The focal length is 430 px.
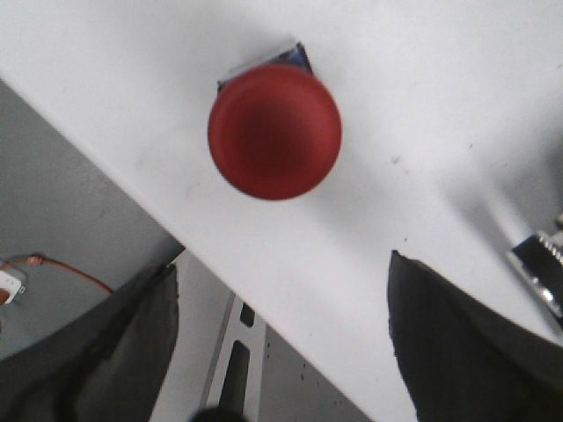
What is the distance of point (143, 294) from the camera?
0.095 m

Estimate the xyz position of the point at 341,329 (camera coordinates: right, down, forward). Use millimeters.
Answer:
(33, 76, 239)

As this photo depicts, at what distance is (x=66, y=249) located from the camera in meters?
1.007

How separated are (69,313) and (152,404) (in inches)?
43.70

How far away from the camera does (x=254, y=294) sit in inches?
8.96

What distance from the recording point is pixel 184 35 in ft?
0.589

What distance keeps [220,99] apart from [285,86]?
1.8cm

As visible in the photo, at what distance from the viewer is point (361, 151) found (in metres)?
0.202

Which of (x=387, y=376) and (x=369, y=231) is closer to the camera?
(x=369, y=231)

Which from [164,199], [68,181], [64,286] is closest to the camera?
[164,199]

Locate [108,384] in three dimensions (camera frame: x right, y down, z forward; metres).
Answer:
(-0.030, 0.034, 0.076)

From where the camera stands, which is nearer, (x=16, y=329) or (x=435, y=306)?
(x=435, y=306)

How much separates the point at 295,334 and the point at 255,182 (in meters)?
0.141

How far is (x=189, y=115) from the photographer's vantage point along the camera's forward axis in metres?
0.192

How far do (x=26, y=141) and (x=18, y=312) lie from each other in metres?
0.436

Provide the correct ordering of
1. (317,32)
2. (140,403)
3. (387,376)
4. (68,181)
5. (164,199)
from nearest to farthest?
(140,403), (317,32), (164,199), (387,376), (68,181)

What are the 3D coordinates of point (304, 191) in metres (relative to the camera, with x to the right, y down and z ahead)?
(0.007, 0.000, 0.127)

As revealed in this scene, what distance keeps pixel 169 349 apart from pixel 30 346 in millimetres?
42

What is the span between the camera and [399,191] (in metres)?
0.210

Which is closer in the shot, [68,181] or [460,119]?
[460,119]

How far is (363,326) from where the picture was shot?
239 millimetres

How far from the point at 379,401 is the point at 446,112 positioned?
0.569 feet

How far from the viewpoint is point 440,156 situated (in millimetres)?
204
